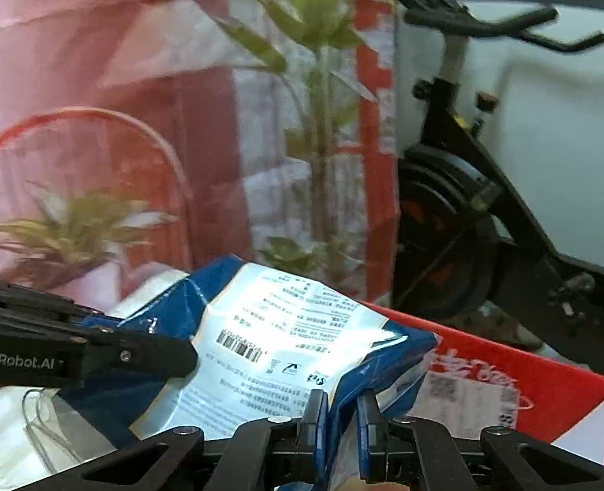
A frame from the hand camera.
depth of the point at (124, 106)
58.2 cm
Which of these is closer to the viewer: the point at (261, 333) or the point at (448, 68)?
the point at (261, 333)
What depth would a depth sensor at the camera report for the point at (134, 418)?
19.2 cm
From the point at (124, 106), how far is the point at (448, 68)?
72.0 cm
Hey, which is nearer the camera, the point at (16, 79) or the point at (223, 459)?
the point at (223, 459)
